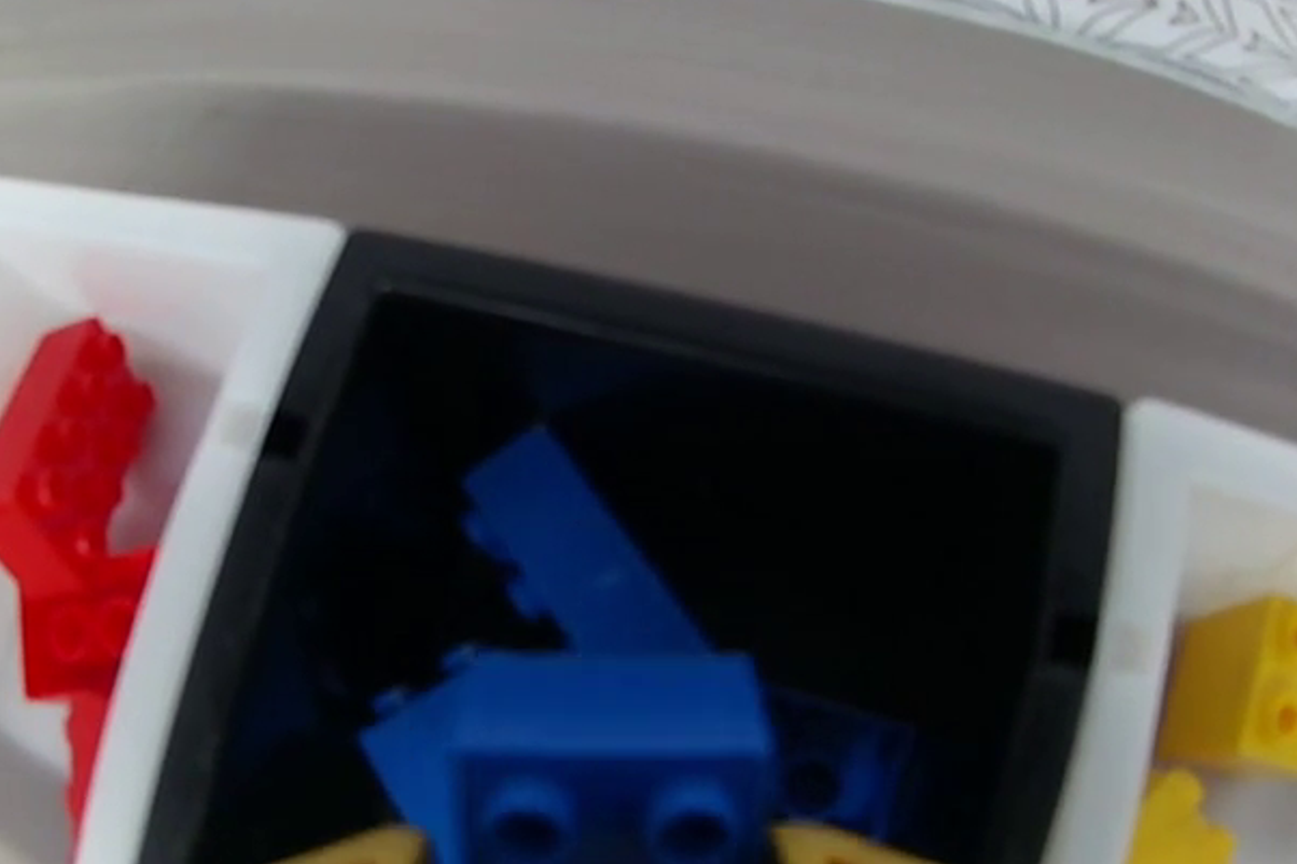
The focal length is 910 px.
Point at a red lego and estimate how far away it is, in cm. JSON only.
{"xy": [44, 490], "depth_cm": 15.8}
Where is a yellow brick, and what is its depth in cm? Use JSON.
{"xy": [1265, 686], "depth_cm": 12.8}
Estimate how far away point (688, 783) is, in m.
0.08
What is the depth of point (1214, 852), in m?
0.12
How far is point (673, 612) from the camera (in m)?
0.15
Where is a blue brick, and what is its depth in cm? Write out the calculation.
Location: (535, 518)
Edge pixels: (519, 611), (623, 534)
Apparent size = sqrt((623 - 519)^2 + (611 - 534)^2) = 129 px
True size: about 2.4 cm
Depth = focal length * true size / apparent size = 910 * 2.4 / 129 = 16.9 cm
